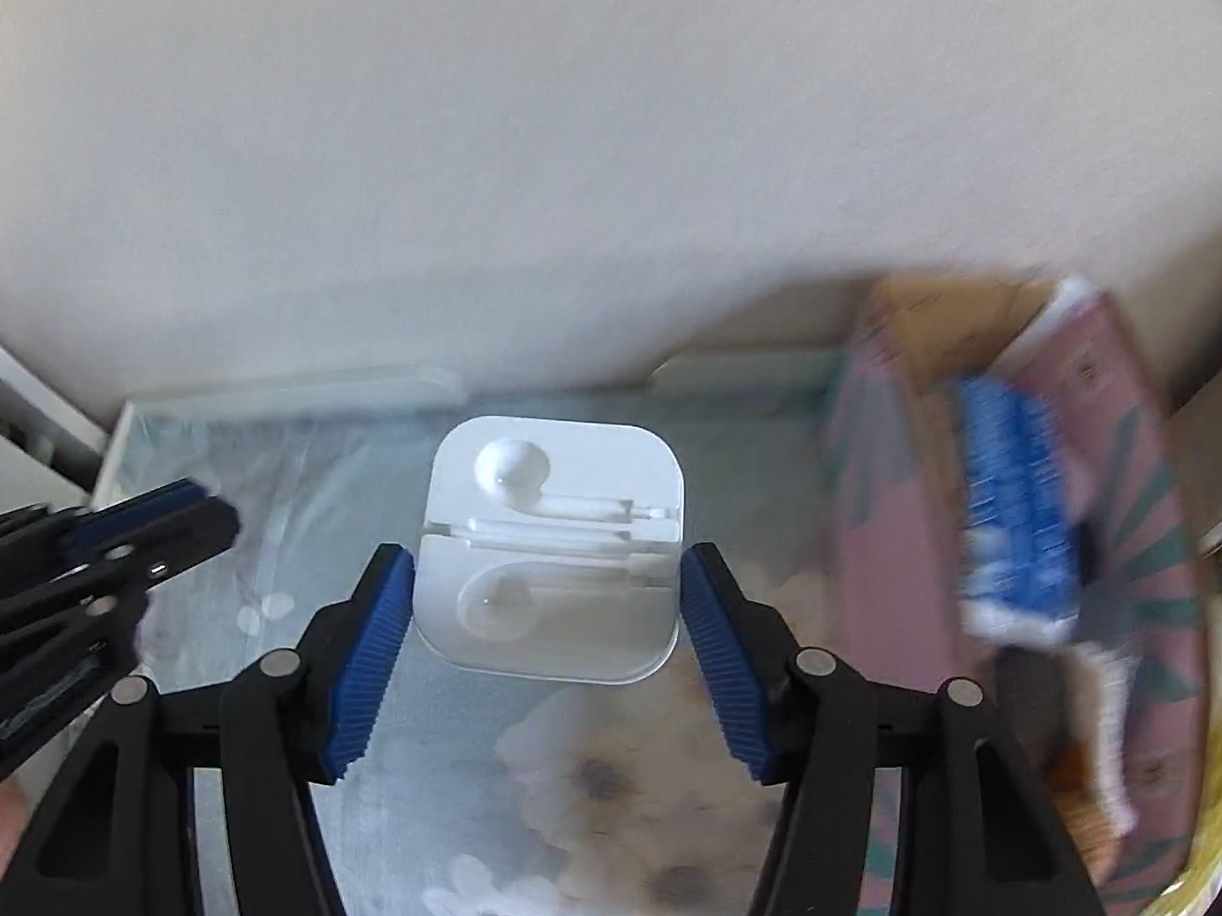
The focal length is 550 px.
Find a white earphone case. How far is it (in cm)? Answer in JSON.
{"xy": [550, 546], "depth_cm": 11.3}
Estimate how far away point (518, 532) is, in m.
0.11
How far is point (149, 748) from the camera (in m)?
0.05
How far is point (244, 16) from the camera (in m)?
0.12
